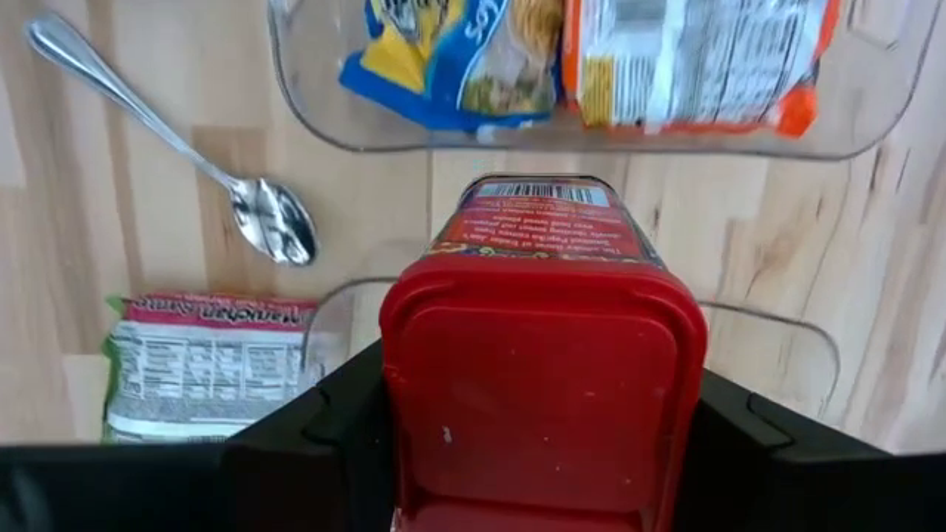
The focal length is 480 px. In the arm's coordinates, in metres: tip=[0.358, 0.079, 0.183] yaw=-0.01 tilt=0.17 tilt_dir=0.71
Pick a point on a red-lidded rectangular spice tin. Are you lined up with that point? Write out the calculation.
Red-lidded rectangular spice tin: pixel (543, 325)
Spot straight below the gripper: (520, 350)
Offset right in the image ~ -0.005 m, after correcting for the viewing angle (in raw pixels, the point is right of the landing spot)
Offset up in the image ~ 0.021 m
Image right, in the arm's axes = (cos(yaw), sin(yaw)) = (cos(-0.01), sin(-0.01)) = (1.000, -0.010)
Image up, in the arm's axes = (-sin(yaw), cos(yaw)) = (0.010, 1.000)
Move = offset right * image right + offset up * image up = -0.005 * (1.000, -0.010) + 0.021 * (0.010, 1.000) = (-0.005, 0.021) m
Goal = tip + move = (0.358, 0.079) + (-0.005, 0.021) = (0.353, 0.100) m
Distance to move = sqrt((-0.005)**2 + 0.021**2) = 0.022 m
Lined up (within 0.02 m)? 0.022 >= 0.02, so no
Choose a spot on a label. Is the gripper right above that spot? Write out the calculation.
Label: pixel (526, 216)
Spot straight below the gripper: (520, 350)
Offset right in the image ~ -0.001 m
Offset up in the image ~ 0.032 m
Image right, in the arm's axes = (cos(yaw), sin(yaw)) = (cos(-0.01), sin(-0.01)) = (1.000, -0.010)
Image up, in the arm's axes = (-sin(yaw), cos(yaw)) = (0.010, 1.000)
Move = offset right * image right + offset up * image up = -0.001 * (1.000, -0.010) + 0.032 * (0.010, 1.000) = (-0.001, 0.032) m
Goal = tip + move = (0.358, 0.079) + (-0.001, 0.032) = (0.357, 0.111) m
Distance to move = sqrt((-0.001)**2 + 0.032**2) = 0.032 m
Lined up (within 0.02 m)? 0.032 >= 0.02, so no
